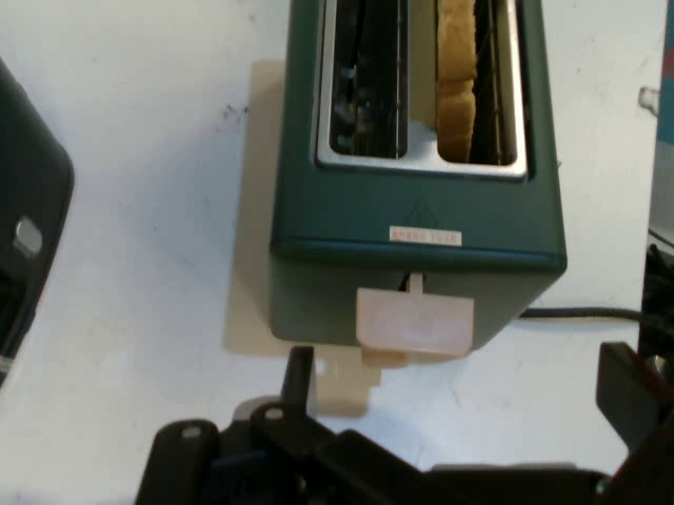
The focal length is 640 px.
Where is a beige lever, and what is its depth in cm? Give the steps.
Location: (413, 323)
Edge pixels: (356, 309), (473, 320)
Span in the image = √((473 − 356)² + (320 − 309)²) = 118 px
Real span ≈ 5.0 cm
Depth = focal length × real span / span in the image = 640 × 5.0 / 118 = 27.1 cm
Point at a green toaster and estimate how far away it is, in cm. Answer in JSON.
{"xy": [421, 225], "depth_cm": 26.7}
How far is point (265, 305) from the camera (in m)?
0.419
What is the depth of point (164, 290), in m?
0.418
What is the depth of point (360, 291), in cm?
27.0
